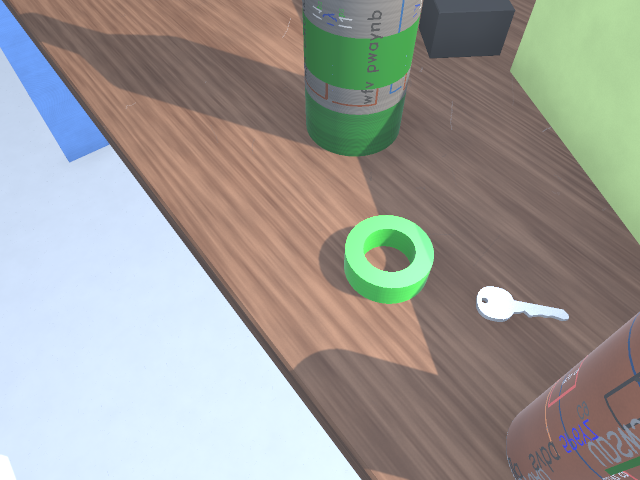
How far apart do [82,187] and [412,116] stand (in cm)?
128.4

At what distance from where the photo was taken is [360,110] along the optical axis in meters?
0.327

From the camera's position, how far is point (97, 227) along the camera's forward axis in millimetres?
1321

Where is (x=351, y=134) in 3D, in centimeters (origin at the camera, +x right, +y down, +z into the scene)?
(2.3, -7.7, 34.5)

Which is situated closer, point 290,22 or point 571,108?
point 571,108

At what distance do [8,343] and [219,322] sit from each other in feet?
1.622

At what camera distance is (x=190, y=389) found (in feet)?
3.466

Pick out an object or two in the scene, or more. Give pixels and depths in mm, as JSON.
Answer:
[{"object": "box", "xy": [465, 27], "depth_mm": 414}]

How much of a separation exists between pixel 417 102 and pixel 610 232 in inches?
7.01

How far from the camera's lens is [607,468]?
0.538 ft

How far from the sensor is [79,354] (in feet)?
3.622

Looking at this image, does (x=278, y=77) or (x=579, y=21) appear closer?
(x=579, y=21)

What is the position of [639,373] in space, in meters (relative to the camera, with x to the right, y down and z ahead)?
(0.093, 0.039, 0.137)

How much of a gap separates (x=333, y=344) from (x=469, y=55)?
31.1 centimetres

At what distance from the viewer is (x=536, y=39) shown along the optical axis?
38.2cm

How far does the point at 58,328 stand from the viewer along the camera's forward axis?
1.142 metres

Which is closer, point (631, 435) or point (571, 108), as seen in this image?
point (631, 435)

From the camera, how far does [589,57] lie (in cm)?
33.0
